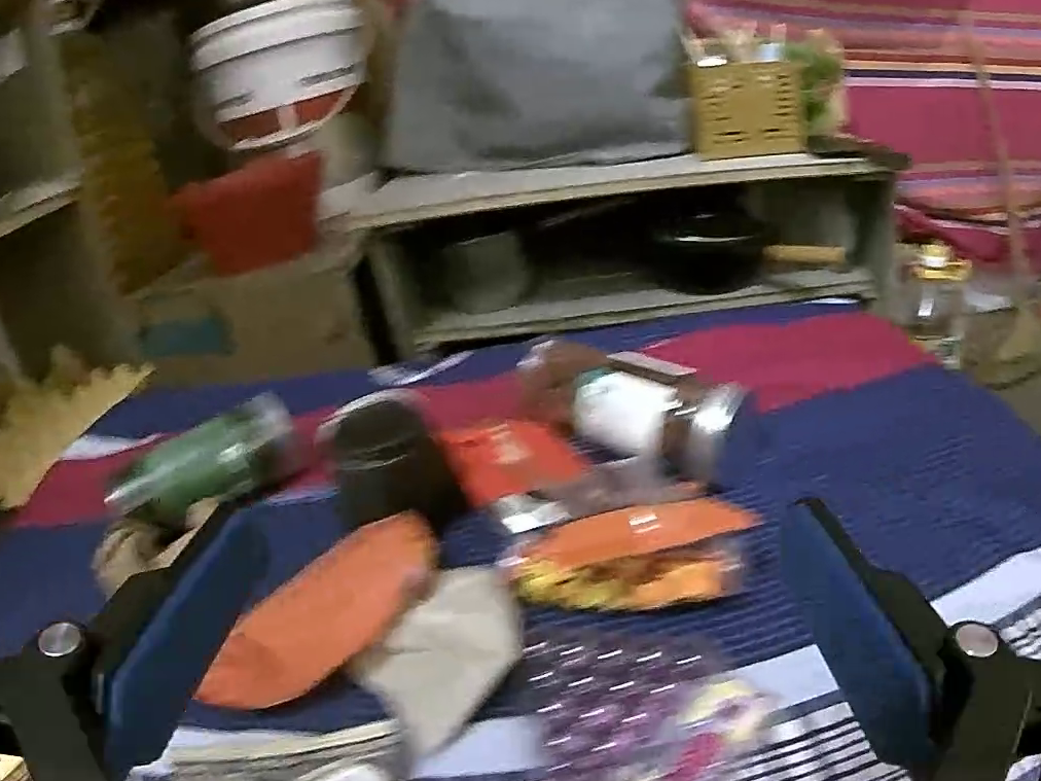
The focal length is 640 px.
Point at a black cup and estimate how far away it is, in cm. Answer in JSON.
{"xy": [388, 463], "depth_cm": 30.2}
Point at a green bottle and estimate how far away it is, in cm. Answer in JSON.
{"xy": [208, 463], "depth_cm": 36.3}
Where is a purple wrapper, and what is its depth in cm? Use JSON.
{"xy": [681, 756], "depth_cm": 19.1}
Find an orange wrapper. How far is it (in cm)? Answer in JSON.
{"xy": [321, 623], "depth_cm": 26.2}
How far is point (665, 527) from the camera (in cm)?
24.7
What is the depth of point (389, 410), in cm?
33.5
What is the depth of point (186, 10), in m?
0.881
